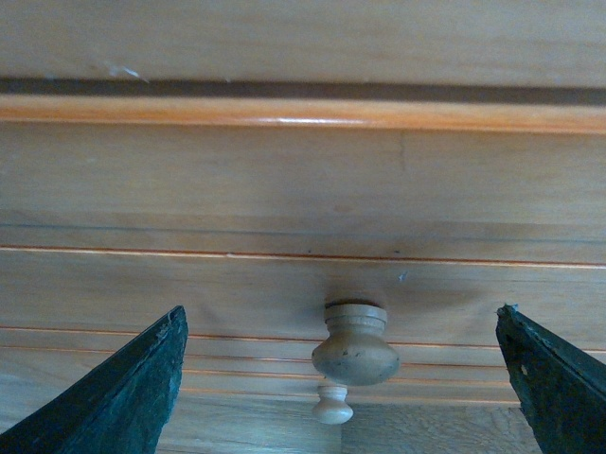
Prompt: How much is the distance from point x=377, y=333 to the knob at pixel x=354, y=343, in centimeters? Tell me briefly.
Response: Best guess: 1.0 cm.

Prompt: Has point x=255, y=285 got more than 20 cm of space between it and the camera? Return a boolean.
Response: false

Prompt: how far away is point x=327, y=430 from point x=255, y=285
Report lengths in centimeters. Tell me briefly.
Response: Looks like 34.5 cm.

